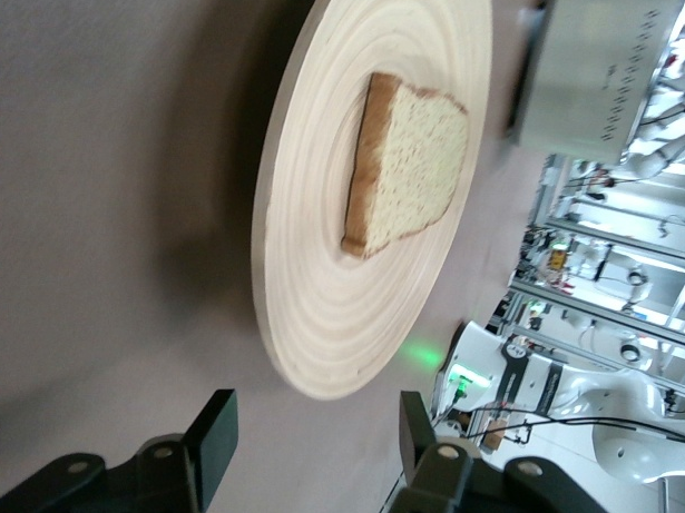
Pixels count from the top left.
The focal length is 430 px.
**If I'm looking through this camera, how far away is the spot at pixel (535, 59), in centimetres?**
Around 64.9 centimetres

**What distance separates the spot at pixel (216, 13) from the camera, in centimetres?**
Around 17.5 centimetres

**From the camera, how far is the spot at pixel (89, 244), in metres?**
Around 0.158 metres

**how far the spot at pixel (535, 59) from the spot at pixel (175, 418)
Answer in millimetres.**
Around 685 millimetres

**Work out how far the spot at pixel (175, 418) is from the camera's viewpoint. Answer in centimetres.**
Around 22.7 centimetres

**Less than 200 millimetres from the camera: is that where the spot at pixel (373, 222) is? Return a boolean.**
False

